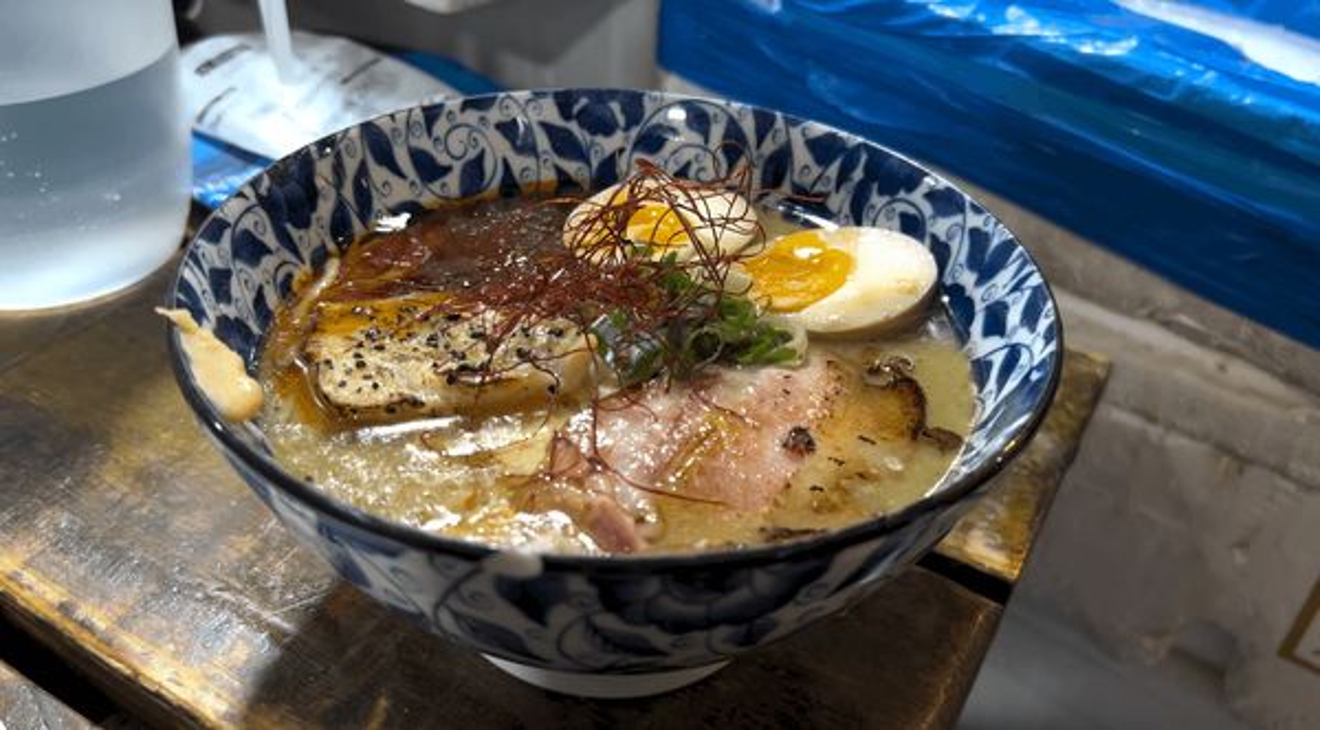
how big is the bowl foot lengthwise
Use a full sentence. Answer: The real-world length of the bowl foot comes to approximately 2.2 inches.
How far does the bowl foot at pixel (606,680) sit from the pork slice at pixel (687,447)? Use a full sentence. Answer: In the real scene, the pork slice at pixel (687,447) and the bowl foot at pixel (606,680) are separated by 2.3 inches, point to point.
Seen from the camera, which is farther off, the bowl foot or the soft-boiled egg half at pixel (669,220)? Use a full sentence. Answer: In this photo, of the bowl foot and the soft-boiled egg half at pixel (669,220), the more distant one is the soft-boiled egg half.
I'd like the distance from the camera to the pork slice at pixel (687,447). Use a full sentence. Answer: From the viewpoint of this photo, the pork slice at pixel (687,447) is 16.0 inches away.
